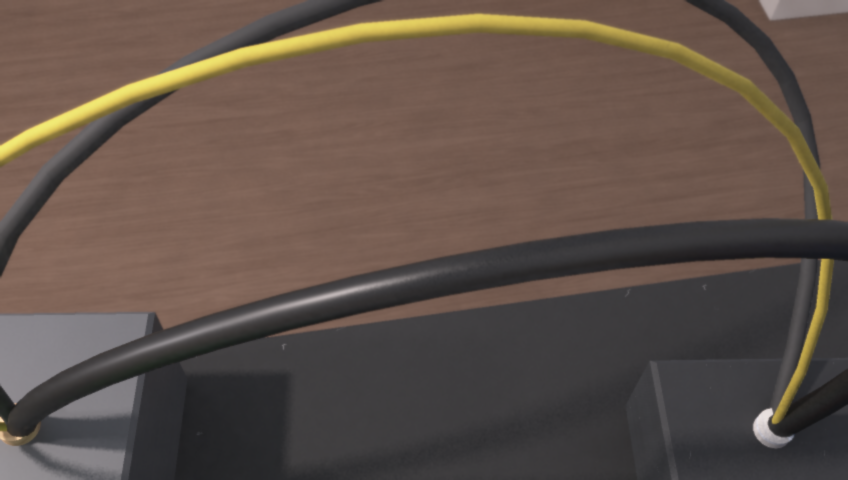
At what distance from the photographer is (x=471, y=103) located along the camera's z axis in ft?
4.696

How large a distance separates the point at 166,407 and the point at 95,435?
0.048 metres

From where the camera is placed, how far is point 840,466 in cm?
33.7

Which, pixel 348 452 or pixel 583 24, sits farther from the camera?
pixel 348 452

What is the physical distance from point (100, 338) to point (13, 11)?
54.71 inches

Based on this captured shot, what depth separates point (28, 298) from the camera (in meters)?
1.215

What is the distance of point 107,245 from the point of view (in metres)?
1.266

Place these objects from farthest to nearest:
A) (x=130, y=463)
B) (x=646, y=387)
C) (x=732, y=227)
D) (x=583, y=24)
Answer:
(x=646, y=387) > (x=130, y=463) > (x=732, y=227) > (x=583, y=24)

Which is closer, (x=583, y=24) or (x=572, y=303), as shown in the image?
(x=583, y=24)

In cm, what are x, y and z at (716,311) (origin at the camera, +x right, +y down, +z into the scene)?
(14.3, 3.5, 43.2)

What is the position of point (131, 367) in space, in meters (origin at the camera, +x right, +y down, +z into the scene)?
(-0.084, 0.037, 0.253)

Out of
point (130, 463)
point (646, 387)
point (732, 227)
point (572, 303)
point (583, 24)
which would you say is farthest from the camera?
point (572, 303)

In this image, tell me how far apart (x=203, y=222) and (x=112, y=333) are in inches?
38.27

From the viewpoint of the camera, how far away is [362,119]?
1.407 metres

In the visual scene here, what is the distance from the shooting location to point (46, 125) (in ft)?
0.543

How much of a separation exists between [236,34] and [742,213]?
3.991ft

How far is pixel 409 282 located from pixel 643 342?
0.230m

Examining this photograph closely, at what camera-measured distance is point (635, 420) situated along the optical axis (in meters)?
0.385

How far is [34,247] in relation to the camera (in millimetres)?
1261

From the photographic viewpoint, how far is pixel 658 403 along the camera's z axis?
1.153ft

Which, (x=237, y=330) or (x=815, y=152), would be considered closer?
(x=237, y=330)

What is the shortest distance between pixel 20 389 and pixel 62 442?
29 millimetres

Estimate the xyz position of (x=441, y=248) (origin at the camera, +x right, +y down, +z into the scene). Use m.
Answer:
(0.025, 0.012, 1.276)
